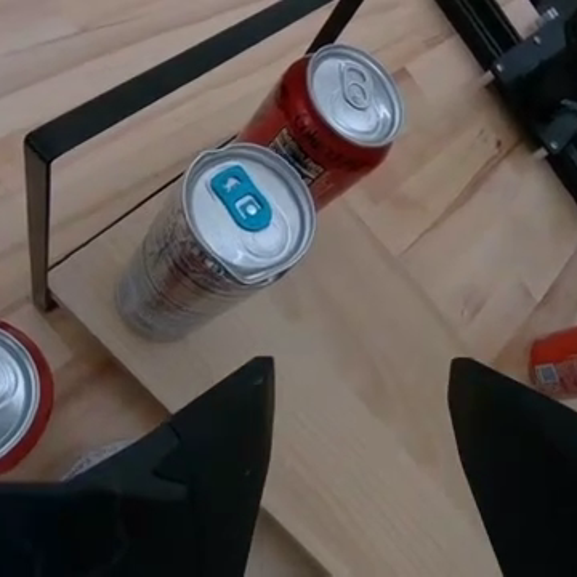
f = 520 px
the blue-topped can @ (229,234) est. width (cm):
4.4
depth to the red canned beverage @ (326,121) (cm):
23.6
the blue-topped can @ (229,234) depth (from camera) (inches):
7.3
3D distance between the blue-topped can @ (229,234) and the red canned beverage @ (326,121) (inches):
3.3
